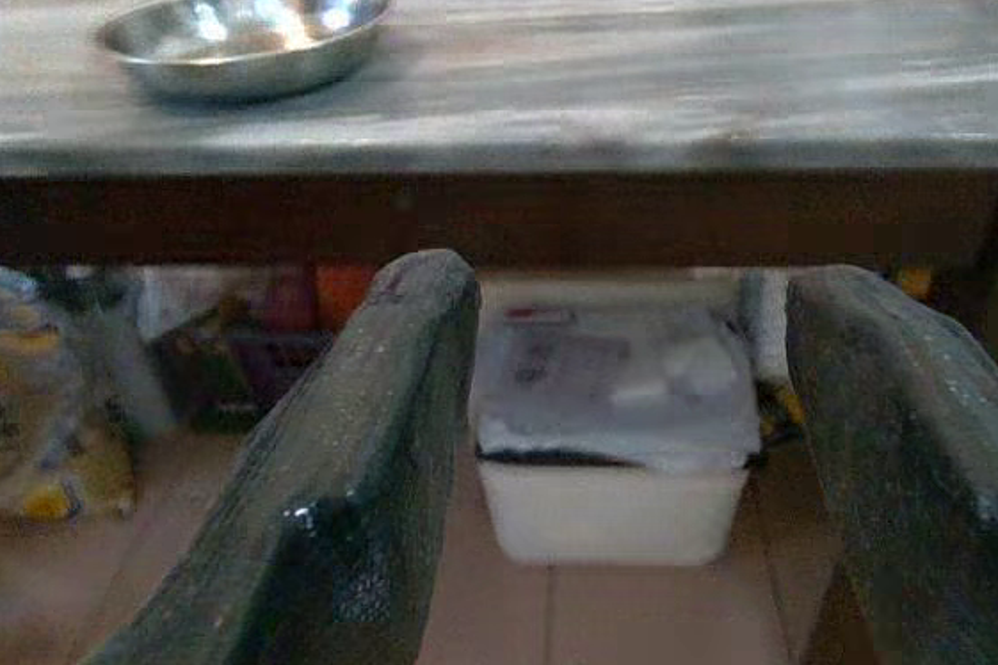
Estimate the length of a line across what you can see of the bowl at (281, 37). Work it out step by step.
Physical size ≈ 12.6 cm
Edges: (120, 63), (380, 22)
Size in pixels = √((380 − 120)² + (63 − 22)²) = 263 px
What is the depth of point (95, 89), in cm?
38.6
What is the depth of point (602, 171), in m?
0.330
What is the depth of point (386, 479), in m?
0.061
